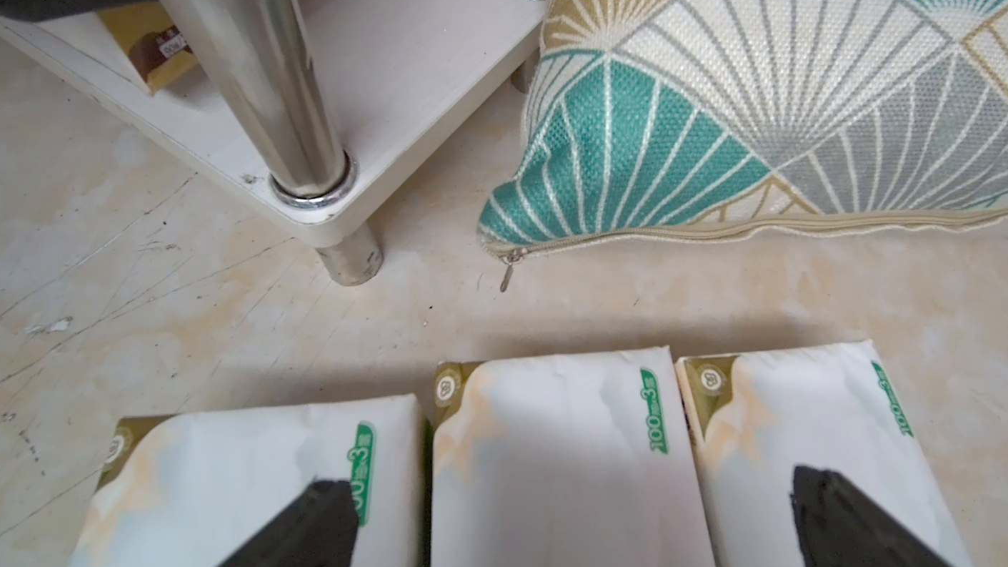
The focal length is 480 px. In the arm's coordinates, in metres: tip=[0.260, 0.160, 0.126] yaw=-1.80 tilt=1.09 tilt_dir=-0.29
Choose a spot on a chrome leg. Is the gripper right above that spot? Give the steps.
Chrome leg: at (281, 80)
Spot straight below the gripper: (550, 545)
Error right in the picture ≈ -0.090 m
Error up in the picture ≈ 0.103 m
Picture right, in the arm's axes = (cos(yaw), sin(yaw)) = (cos(-1.80), sin(-1.80)) = (-0.227, -0.974)
Picture up, in the arm's axes = (-sin(yaw), cos(yaw)) = (0.974, -0.227)
Move = error right * picture right + error up * picture up = -0.090 * (-0.227, -0.974) + 0.103 * (0.974, -0.227) = (0.121, 0.064) m
Goal = tip + move = (0.260, 0.160) + (0.121, 0.064) = (0.381, 0.224) m
Distance to move = sqrt(0.121^2 + 0.064^2) = 0.137 m
Lined up (within 0.02 m)? 0.137 >= 0.02, so no
